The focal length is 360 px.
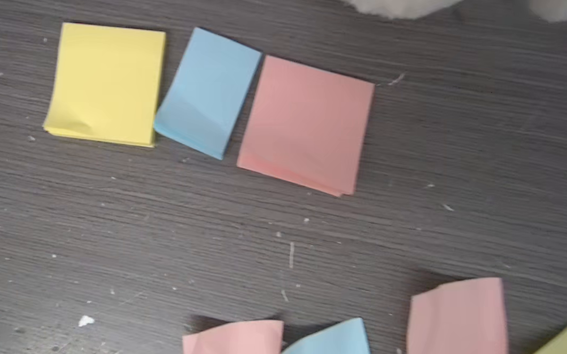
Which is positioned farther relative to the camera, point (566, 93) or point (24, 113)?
point (566, 93)

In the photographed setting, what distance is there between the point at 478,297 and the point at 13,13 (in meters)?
0.386

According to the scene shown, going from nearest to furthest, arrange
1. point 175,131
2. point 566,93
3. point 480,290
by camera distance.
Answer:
point 175,131, point 480,290, point 566,93

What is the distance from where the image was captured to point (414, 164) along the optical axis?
0.269m

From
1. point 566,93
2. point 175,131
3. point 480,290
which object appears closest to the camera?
point 175,131

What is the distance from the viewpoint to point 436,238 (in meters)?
0.266

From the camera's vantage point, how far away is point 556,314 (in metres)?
0.270

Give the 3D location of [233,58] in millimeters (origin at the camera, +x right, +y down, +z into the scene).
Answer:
(-38, -79, 257)

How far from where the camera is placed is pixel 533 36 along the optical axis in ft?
0.935

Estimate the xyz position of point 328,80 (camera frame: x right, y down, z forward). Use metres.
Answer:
(0.029, -0.062, 0.262)

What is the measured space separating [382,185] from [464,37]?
112 mm

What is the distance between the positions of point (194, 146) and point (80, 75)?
0.097 m

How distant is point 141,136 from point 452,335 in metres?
0.240

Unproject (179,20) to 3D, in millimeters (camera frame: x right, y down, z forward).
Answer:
(-79, -109, 261)

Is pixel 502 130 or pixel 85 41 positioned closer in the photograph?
pixel 85 41

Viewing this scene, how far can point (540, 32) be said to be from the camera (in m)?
0.286

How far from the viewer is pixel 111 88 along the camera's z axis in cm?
24.1

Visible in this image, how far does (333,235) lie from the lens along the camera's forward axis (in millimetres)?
259

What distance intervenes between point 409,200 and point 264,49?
0.142 meters

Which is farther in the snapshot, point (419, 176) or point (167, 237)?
point (419, 176)

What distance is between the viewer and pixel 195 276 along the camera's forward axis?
0.247 metres

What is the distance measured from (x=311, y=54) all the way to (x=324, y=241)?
0.125m

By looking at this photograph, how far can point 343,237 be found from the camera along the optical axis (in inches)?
10.23
